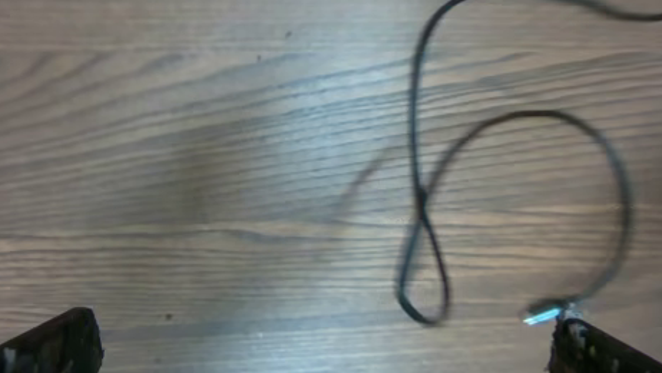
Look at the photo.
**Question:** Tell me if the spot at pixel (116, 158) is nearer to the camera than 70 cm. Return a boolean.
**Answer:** true

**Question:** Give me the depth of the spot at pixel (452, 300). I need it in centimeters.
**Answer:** about 36.2 cm

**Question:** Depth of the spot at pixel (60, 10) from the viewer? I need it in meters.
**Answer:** about 0.307 m

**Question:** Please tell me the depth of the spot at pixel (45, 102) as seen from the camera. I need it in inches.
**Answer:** about 12.2 in

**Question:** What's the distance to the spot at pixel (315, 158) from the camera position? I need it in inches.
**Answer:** about 13.3 in

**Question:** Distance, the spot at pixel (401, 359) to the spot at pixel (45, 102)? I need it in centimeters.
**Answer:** about 31.5 cm

